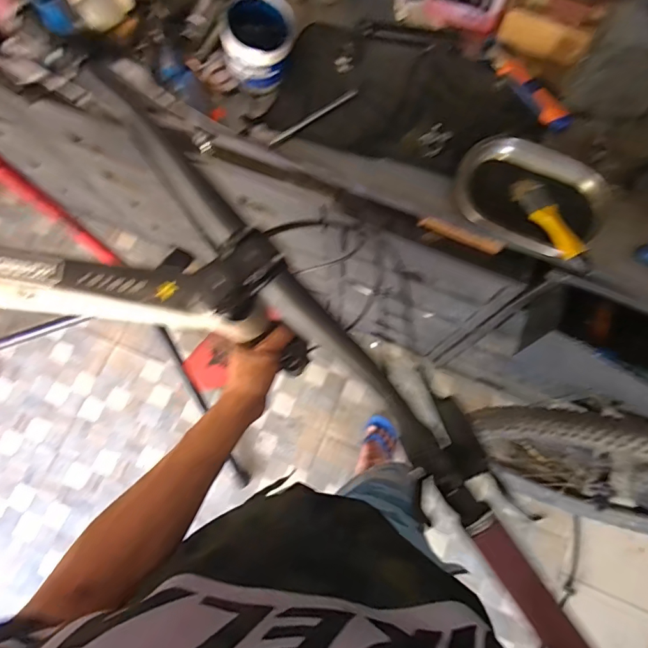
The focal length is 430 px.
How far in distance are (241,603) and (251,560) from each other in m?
0.068

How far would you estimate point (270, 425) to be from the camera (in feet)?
4.633

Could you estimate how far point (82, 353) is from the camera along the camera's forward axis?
1487 millimetres

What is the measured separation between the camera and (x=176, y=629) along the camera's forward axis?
9.08 inches

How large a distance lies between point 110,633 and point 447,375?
4.274 feet

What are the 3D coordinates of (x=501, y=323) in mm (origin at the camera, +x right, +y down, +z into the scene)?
(393, -2, 955)

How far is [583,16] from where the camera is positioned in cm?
60.1

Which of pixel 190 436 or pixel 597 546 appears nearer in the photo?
pixel 190 436

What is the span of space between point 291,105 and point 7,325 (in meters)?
1.381

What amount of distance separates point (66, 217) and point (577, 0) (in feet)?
3.206

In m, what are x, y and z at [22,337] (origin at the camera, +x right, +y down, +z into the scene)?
(-1.026, 0.047, 1.469)

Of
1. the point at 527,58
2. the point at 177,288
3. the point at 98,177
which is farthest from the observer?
the point at 98,177

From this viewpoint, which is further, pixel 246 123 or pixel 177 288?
pixel 246 123

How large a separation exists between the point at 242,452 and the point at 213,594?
3.771 feet

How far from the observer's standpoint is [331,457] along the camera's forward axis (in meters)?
1.373

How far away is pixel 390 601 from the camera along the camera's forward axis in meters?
0.279

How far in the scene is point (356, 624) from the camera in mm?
247

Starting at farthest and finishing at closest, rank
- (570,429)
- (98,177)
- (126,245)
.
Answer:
1. (126,245)
2. (98,177)
3. (570,429)

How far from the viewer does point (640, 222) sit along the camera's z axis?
2.126ft

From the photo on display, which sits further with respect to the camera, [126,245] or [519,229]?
[126,245]

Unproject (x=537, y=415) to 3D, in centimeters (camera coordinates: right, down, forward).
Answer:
(41.7, 17.9, 84.2)

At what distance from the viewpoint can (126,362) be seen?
1.471m

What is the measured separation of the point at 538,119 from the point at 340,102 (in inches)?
12.19
